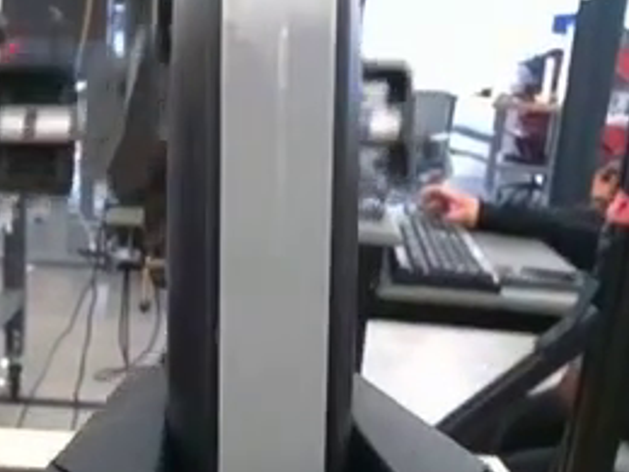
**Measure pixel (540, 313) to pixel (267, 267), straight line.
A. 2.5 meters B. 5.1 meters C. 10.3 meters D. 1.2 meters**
D. 1.2 meters

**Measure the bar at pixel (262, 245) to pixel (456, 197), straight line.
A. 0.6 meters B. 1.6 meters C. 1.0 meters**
B. 1.6 meters

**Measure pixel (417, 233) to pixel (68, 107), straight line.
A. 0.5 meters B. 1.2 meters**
B. 1.2 meters

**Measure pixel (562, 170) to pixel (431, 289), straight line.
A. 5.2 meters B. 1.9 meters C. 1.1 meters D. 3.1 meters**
D. 3.1 meters

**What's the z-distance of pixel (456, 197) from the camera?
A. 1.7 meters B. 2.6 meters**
A. 1.7 meters

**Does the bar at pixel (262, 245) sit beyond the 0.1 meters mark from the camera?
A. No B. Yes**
A. No

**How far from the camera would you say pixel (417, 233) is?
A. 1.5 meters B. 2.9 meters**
A. 1.5 meters

